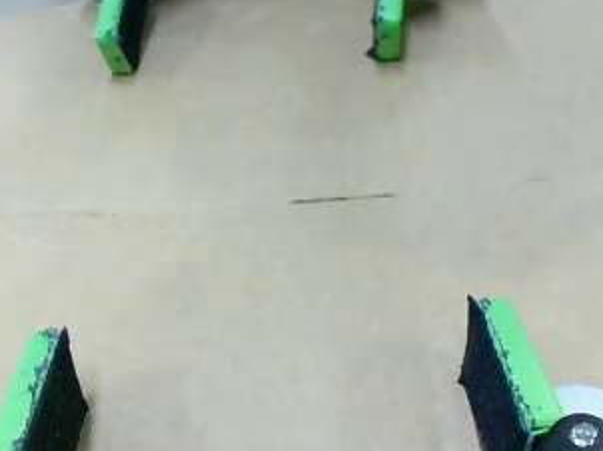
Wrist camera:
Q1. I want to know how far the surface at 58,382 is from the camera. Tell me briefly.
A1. Roughly 0.129 metres from the viewpoint.

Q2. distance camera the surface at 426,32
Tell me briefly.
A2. 0.239 metres, roughly.

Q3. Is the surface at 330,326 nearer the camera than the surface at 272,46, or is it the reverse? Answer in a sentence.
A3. I'd say the surface at 330,326.

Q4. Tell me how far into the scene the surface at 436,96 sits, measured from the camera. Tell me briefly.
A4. 0.218 metres or so.

